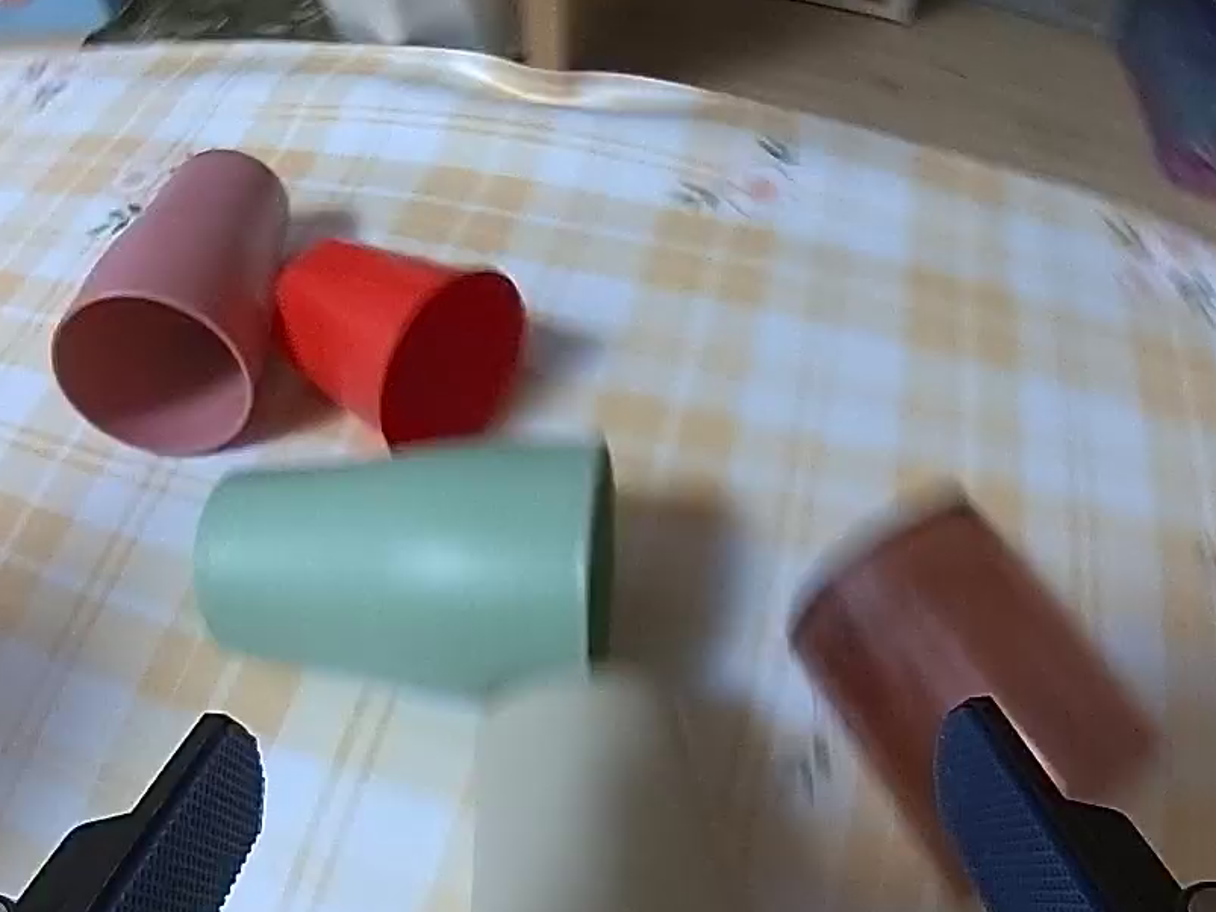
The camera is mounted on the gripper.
- Moving the pink cup near (164, 340) away from the photo's centre by pushing: which side is the pusher on, left or right?
- Right.
- If a visual-servo error is the pink cup near (164, 340)'s pixel position minus the red cup near (417, 346)'s, does the x part of that error point left or right?
- Left.
